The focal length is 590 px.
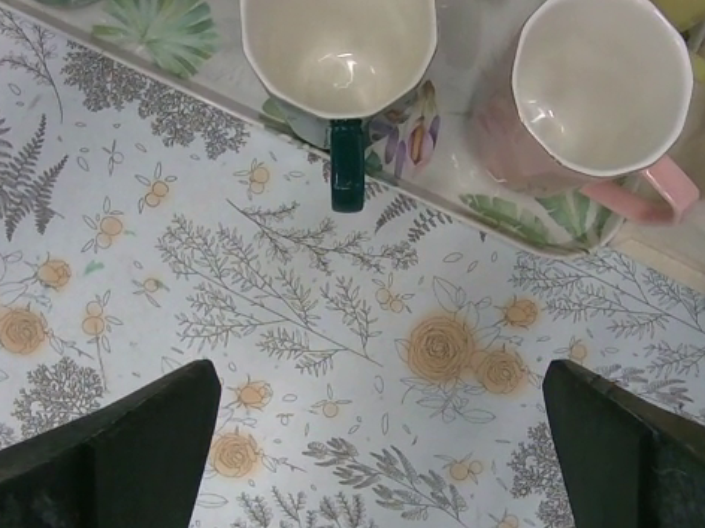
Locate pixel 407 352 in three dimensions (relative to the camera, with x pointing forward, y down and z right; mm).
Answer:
(360, 55, 34)

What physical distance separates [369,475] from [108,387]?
0.167 m

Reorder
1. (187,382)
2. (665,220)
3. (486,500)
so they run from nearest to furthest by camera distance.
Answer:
(187,382) < (665,220) < (486,500)

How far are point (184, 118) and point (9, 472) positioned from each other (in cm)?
31.6

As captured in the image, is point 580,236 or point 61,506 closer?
point 61,506

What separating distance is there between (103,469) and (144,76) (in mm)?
326

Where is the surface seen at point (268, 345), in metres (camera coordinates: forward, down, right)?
(0.359, 0.050, -0.051)

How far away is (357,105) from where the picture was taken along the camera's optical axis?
0.359 meters

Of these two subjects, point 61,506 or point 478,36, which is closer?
point 61,506

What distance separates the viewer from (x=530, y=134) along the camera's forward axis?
9.94 inches

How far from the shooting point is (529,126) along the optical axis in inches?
9.90

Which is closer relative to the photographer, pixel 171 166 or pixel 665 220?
pixel 665 220

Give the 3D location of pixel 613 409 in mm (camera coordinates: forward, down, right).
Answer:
(103, 27, 48)

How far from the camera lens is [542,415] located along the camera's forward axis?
0.359m

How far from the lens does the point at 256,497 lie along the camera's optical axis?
0.352 metres

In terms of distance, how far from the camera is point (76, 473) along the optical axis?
0.084 meters

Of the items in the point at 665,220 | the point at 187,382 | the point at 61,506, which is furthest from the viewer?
the point at 665,220

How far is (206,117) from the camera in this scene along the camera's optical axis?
36.9 cm

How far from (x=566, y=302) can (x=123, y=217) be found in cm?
28.0

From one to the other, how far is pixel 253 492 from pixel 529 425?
177 millimetres

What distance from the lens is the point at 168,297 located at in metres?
0.360

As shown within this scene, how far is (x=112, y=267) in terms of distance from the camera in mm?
361

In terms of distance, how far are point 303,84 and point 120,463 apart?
0.300m
